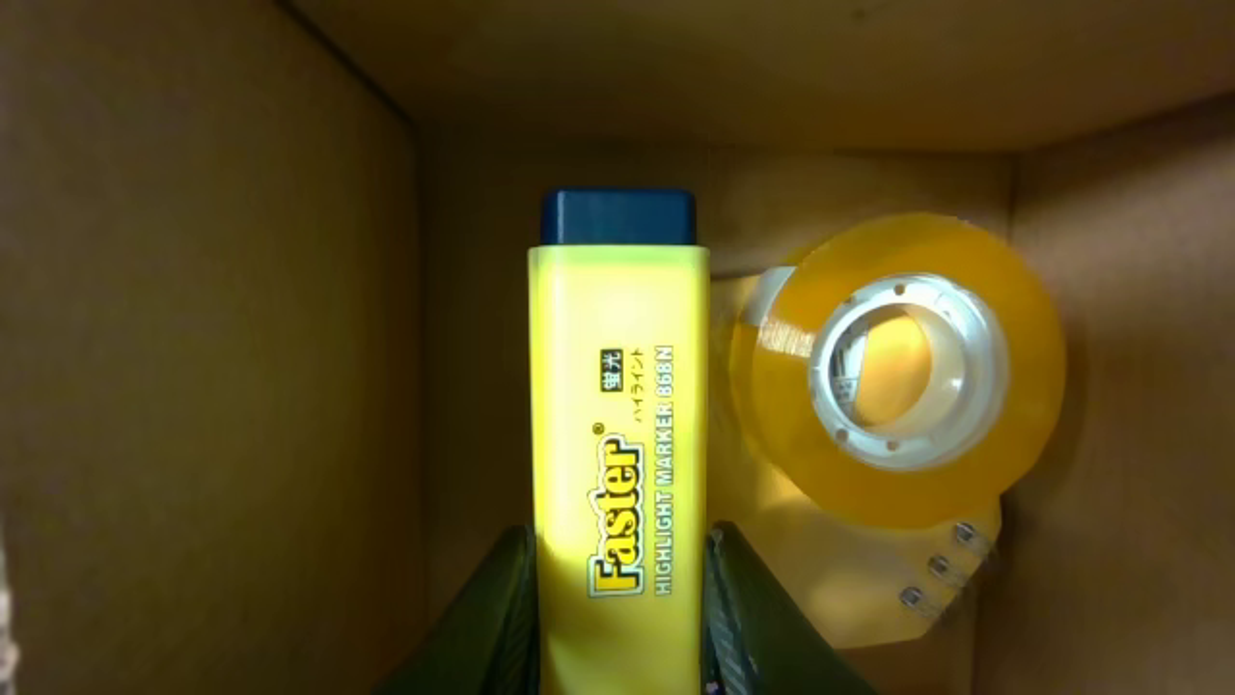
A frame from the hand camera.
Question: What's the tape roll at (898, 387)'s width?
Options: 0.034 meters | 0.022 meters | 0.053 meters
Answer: 0.053 meters

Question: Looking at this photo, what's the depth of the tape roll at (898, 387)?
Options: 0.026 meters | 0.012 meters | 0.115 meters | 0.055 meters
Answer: 0.115 meters

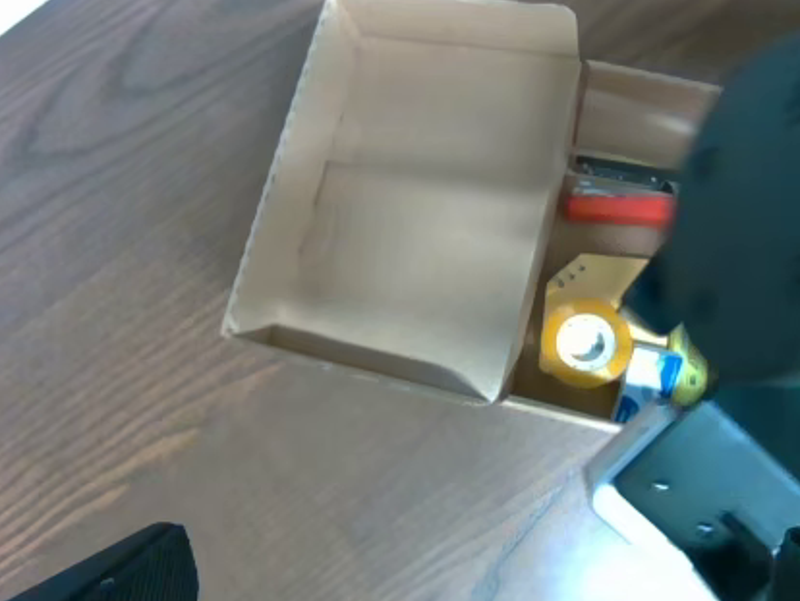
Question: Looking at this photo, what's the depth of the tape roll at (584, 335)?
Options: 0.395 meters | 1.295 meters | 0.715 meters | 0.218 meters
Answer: 0.395 meters

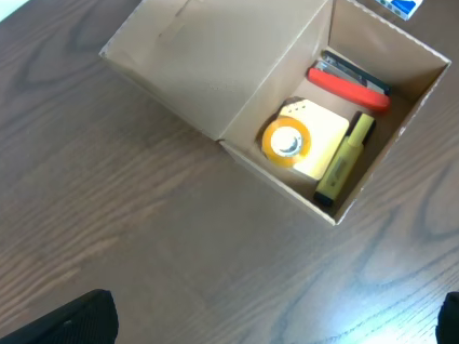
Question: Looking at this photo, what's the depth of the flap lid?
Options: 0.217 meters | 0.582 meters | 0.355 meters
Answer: 0.355 meters

